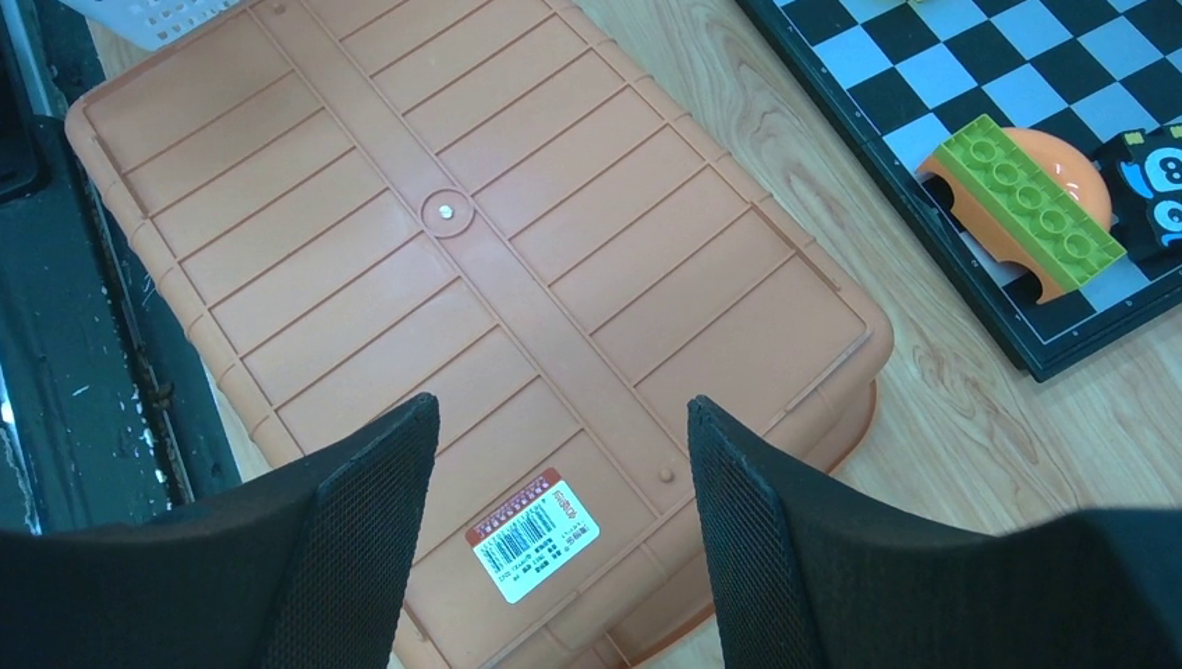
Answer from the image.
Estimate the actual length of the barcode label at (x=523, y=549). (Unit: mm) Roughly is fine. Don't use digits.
Thirty-nine millimetres
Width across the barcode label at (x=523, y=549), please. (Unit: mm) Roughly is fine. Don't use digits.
Twenty-five millimetres
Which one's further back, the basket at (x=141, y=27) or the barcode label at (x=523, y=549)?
The basket
